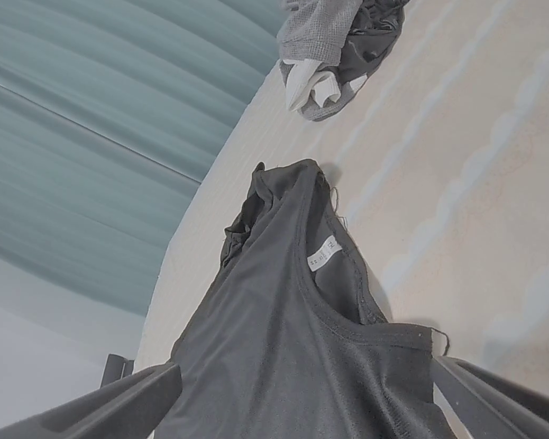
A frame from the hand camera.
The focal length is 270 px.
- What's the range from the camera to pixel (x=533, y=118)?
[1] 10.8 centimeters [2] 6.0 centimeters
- 1
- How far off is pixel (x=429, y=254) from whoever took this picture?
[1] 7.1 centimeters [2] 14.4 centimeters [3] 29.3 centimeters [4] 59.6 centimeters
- 2
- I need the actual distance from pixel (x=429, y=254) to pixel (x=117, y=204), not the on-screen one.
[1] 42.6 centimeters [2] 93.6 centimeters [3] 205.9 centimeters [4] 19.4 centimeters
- 3
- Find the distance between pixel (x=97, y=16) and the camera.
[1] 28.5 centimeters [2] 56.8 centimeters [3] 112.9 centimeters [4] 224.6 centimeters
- 3
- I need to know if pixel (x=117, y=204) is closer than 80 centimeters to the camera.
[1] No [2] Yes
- 1
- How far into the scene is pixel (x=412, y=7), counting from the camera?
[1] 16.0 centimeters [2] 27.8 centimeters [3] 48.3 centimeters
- 2
